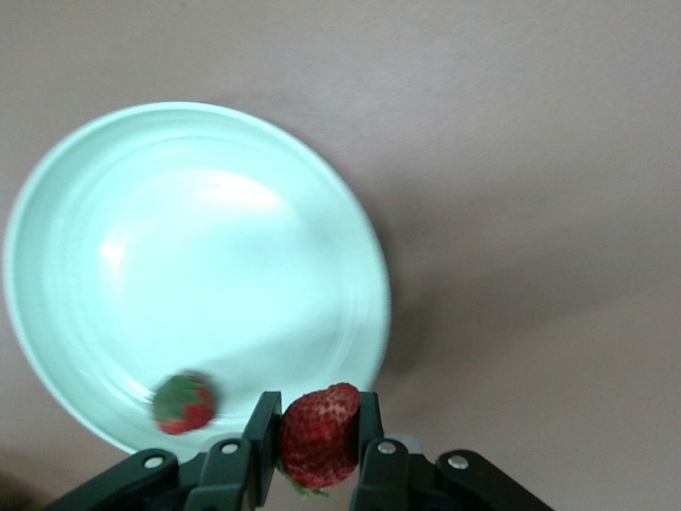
Prompt: what depth is point (6, 163) at
Tell me briefly.
Response: 0.226 m.

Prompt: What's the spatial distance between point (517, 262) and the strawberry at (318, 434)? Tell me briefly.
Response: Close to 0.141 m.

Prompt: depth from camera for point (338, 182)
Tell me briefly.
Response: Roughly 0.192 m from the viewpoint.

Prompt: Compare point (382, 327) with the strawberry at (318, 434): which one is closer to the camera? Tell me briefly.
Response: Pretty sure it's the strawberry at (318, 434).

Prompt: Tell me the distance between point (330, 336) and point (579, 490). Tell me briefly.
Response: I'd say 0.177 m.

Prompt: Point (517, 262) — depth? Tell me briefly.
Response: I'd say 0.216 m.

